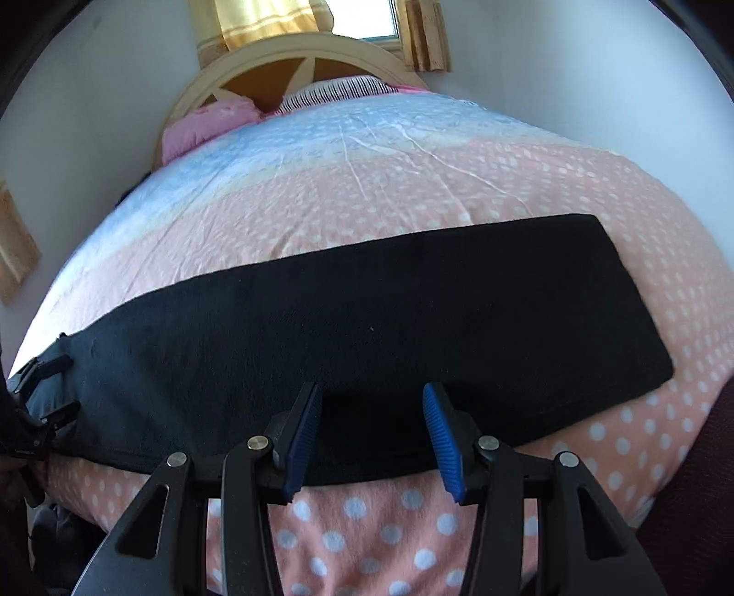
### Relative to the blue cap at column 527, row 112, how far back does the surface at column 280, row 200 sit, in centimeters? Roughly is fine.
I don't see any blue cap in this image.

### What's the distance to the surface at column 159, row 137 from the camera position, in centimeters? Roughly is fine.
123 centimeters

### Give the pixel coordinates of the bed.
column 413, row 193

